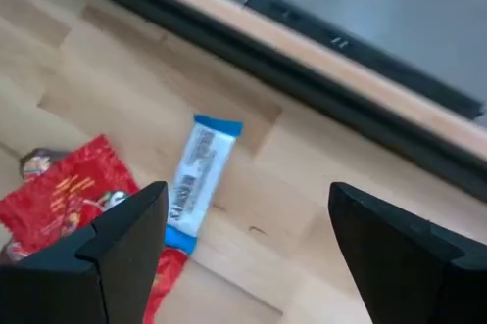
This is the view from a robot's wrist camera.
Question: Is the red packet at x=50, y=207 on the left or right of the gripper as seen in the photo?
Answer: left

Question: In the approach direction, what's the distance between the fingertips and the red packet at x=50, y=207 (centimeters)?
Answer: 8.7 cm

